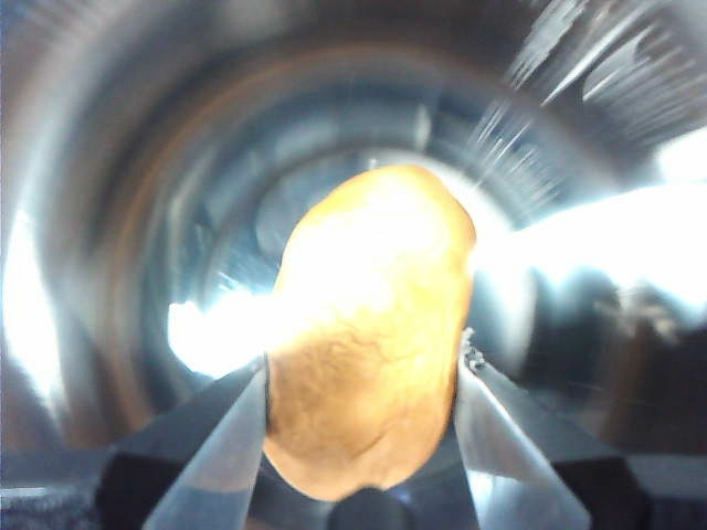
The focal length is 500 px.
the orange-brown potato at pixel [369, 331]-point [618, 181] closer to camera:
The orange-brown potato at pixel [369, 331]
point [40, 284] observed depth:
6 inches
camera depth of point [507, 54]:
6 inches
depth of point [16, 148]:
6 inches
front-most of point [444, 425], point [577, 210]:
Point [444, 425]
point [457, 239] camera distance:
5 inches
